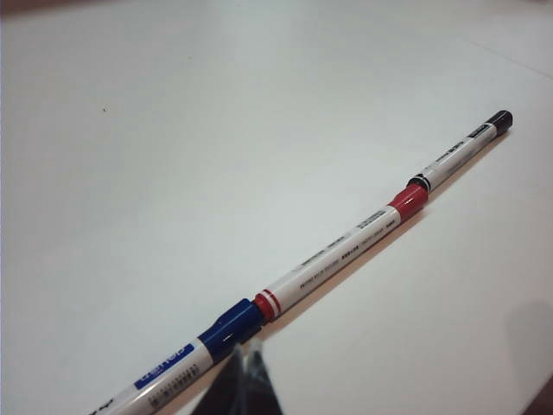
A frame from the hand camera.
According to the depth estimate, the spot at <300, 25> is 48.4cm from the camera.
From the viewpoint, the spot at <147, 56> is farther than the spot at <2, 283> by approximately 19.0cm.
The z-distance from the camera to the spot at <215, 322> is 19.6cm.
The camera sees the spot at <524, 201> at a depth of 28.6cm.
